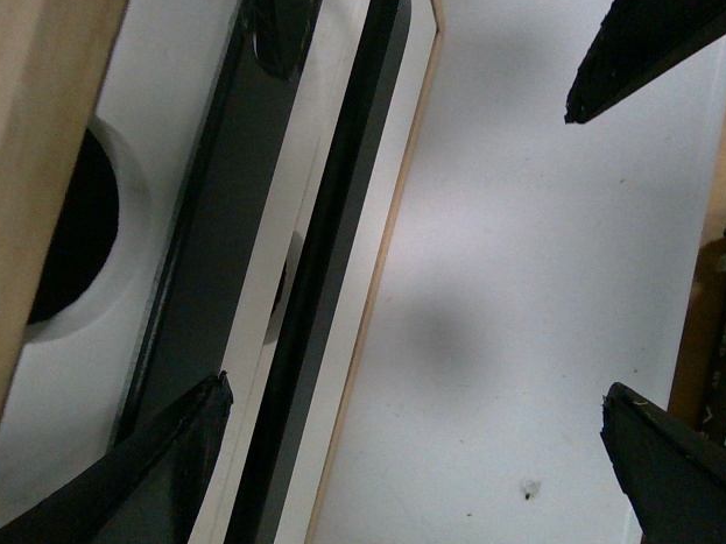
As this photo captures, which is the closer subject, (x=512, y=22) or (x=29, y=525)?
(x=29, y=525)

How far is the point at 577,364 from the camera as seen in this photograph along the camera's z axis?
0.231 metres

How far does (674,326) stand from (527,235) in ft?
0.270

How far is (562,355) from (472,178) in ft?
0.347

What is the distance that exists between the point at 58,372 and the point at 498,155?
231mm

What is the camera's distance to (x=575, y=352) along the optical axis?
0.762 feet

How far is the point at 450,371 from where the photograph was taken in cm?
24.9

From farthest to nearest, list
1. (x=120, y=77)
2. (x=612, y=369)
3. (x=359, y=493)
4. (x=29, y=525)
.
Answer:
(x=359, y=493), (x=612, y=369), (x=120, y=77), (x=29, y=525)

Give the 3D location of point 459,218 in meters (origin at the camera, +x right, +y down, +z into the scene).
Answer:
(0.054, -0.030, 0.259)

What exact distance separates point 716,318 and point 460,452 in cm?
83.3

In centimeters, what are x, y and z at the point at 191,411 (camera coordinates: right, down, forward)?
(-3.1, 2.6, 8.5)

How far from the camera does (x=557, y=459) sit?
228 mm

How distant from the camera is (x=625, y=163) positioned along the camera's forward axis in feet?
0.779

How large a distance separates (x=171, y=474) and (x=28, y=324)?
0.036 m

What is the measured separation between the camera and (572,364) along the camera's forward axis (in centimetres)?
23.2

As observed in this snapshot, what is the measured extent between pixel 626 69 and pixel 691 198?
0.162m

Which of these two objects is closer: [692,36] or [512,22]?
[692,36]

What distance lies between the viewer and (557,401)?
9.12 inches

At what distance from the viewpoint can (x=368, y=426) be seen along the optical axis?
0.258m

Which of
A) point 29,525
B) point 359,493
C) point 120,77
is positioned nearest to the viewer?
point 29,525

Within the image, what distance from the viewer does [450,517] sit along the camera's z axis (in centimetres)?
23.9

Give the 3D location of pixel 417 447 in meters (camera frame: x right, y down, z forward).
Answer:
(0.030, 0.095, 0.248)

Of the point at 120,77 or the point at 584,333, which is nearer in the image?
the point at 120,77
